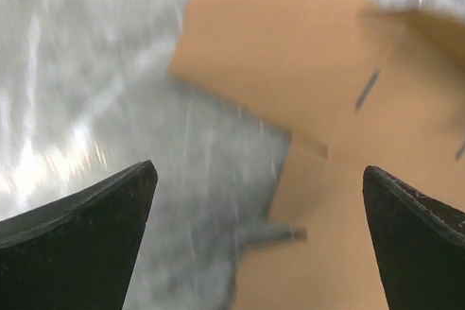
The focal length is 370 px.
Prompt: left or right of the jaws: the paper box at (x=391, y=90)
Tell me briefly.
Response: Going by the photo, right.

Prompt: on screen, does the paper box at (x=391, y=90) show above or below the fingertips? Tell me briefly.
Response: The paper box at (x=391, y=90) appears above the fingertips in the photo.

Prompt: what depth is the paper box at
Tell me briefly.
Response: That's 27.6 cm.

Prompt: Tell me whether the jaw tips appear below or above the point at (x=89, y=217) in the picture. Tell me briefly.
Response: In the picture, the jaw tips are above the point at (x=89, y=217).

